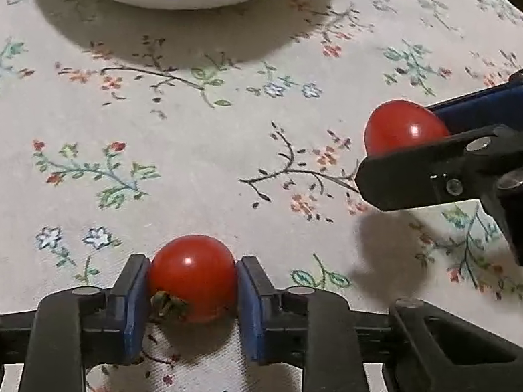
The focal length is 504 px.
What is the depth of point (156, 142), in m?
0.209
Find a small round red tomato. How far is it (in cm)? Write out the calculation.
Location: (192, 278)
Opposite edges: (179, 299), (223, 242)
Size in pixels = √((223 − 179)² + (299 − 242)²) = 72 px
Actual size ≈ 2.2 cm
Distance = focal length × actual size ÷ size in pixels = 504 × 2.2 ÷ 72 = 15.4 cm
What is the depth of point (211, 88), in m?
0.231
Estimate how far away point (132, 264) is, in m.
0.144
